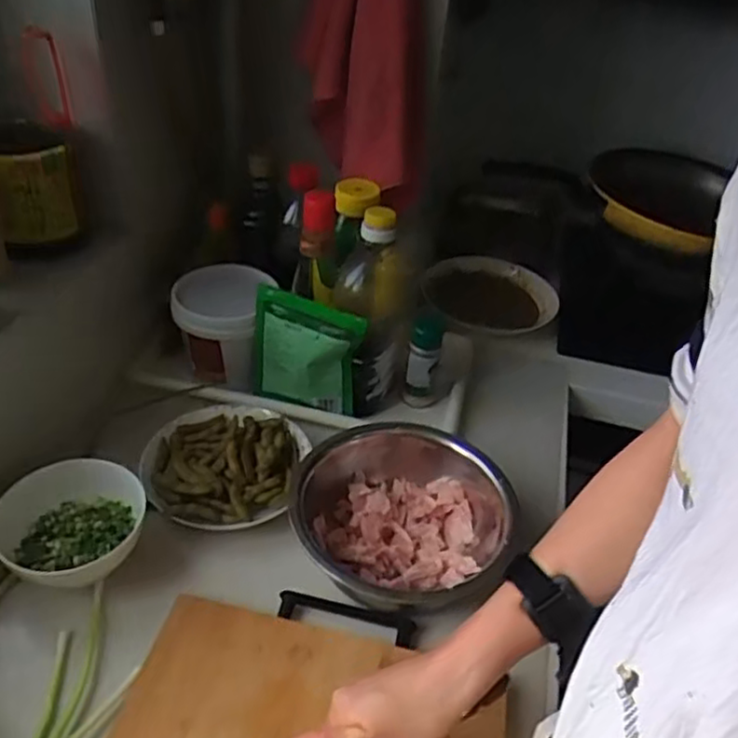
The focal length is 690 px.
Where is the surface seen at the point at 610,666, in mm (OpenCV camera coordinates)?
(105, 130, 302)

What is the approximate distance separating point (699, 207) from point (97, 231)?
0.92 m

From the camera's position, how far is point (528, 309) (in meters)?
1.07

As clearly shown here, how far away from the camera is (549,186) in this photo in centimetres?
133.6

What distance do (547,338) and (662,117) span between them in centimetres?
73.4

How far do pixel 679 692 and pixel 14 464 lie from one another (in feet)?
2.52

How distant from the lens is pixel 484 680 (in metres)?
0.43

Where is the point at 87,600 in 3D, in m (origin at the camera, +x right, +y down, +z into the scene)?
(-0.257, 0.211, 0.633)

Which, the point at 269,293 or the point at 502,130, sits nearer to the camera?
the point at 269,293

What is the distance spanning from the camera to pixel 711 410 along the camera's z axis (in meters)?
0.27

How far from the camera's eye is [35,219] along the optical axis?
754mm

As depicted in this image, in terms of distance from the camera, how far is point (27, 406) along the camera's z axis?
79.6 cm

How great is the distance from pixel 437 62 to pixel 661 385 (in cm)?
54.1

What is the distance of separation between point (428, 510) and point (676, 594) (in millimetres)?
470

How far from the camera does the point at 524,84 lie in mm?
1137

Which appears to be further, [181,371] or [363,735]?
[181,371]

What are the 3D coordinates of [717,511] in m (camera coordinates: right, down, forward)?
(0.128, 0.052, 0.253)

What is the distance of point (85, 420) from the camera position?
85.3 cm

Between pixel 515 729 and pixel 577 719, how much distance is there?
0.25m

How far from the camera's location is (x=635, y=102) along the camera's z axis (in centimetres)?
139.3

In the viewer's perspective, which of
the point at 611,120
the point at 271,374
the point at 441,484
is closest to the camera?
the point at 441,484

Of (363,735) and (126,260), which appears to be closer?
(363,735)

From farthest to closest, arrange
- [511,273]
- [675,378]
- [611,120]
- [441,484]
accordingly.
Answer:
1. [611,120]
2. [511,273]
3. [441,484]
4. [675,378]
